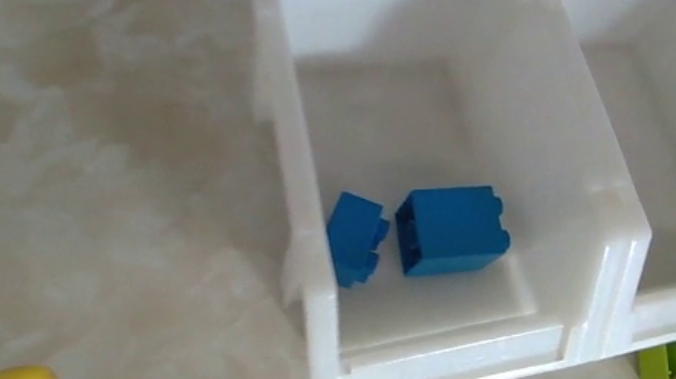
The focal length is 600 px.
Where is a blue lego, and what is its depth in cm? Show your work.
Location: (448, 226)
Edge pixels: (398, 235), (500, 224)
Apparent size = sqrt((500 - 398)^2 + (235 - 224)^2) = 103 px
Real size ≈ 4.7 cm
Distance from the camera = focal length * real size / apparent size = 600 * 4.7 / 103 = 27.4 cm
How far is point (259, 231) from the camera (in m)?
0.278
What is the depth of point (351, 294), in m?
0.273
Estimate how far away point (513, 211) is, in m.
0.284
